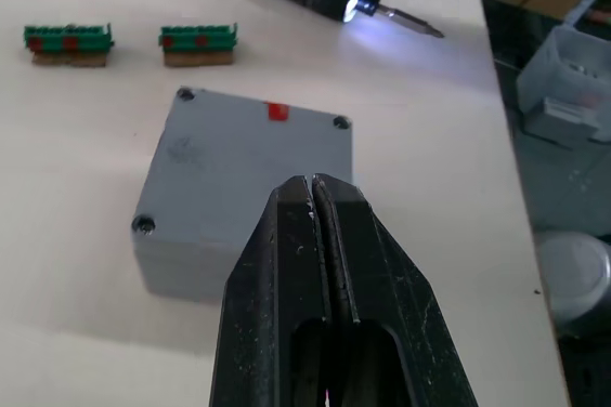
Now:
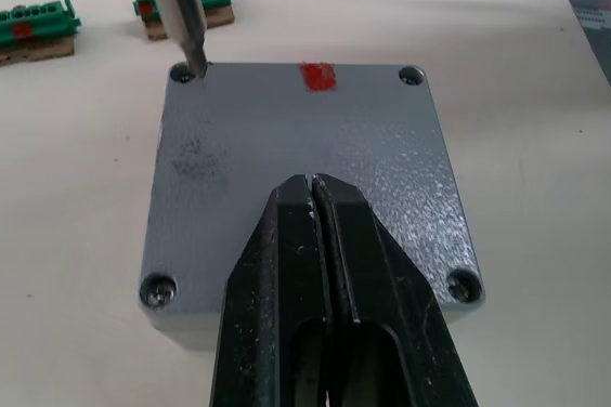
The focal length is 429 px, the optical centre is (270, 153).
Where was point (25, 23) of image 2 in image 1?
[73, 38]
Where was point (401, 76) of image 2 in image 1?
[335, 121]
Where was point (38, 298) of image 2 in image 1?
[48, 236]
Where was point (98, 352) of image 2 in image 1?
[85, 281]
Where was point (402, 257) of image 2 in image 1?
on the gripper
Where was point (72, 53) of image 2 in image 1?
[103, 66]
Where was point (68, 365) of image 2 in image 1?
[62, 286]
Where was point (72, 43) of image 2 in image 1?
[105, 59]
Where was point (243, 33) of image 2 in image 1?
[237, 73]
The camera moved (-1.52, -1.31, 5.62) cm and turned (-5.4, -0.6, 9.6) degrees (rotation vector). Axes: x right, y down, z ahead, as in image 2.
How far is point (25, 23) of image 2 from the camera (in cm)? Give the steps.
Same point in image 1: (73, 38)
Lens distortion: small
With the camera's turn undone = (73, 38) rotated by (5.4, 0.6, -9.6) degrees = (53, 30)
Disparity in x = 53 - 25 = 28 px
Pixels from centre = 53 - 270 = -217 px
Depth = (focal length * move right - pixels from centre * move ahead) / disparity = (429 * (-1.52) - (-217) * 5.62) / 28 = (-652.08 - (-1219.54)) / 28 = 567.46 / 28 = 20.3 cm
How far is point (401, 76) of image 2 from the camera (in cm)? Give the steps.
Same point in image 1: (335, 121)
Lens distortion: small
With the camera's turn undone = (335, 121) rotated by (5.4, 0.6, -9.6) degrees = (331, 69)
Disparity in x = 331 - 401 = -70 px
Pixels from centre = 331 - 270 = 61 px
Depth = (focal length * move right - pixels from centre * move ahead) / disparity = (429 * (-1.52) - 61 * 5.62) / (-70) = (-652.08 - 342.82) / (-70) = -994.9 / (-70) = 14.2 cm
